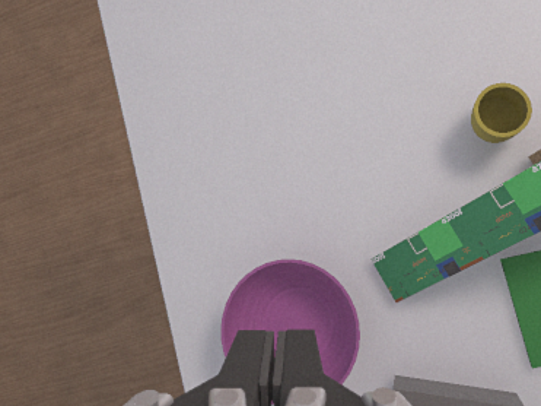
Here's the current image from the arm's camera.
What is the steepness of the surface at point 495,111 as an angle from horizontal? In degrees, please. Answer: 0
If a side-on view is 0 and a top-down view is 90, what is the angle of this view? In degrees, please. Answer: 74
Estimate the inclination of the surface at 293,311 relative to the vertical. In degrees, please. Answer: 90
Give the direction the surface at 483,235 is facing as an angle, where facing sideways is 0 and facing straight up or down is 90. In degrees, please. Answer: 62
